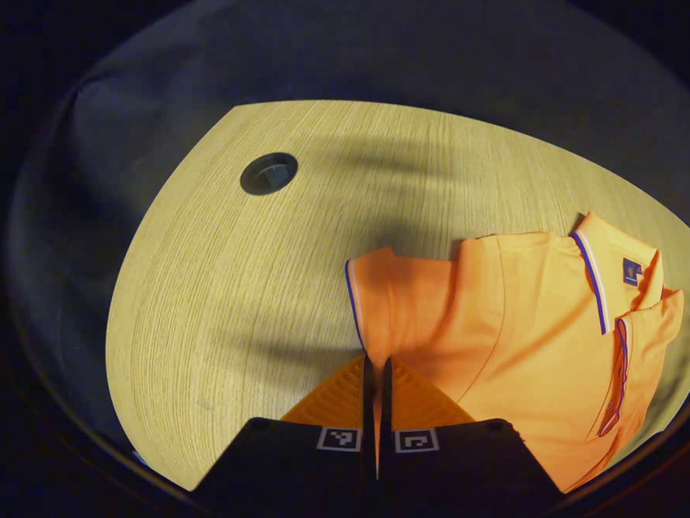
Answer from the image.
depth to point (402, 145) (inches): 7.9
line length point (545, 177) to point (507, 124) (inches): 3.9
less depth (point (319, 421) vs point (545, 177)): point (319, 421)
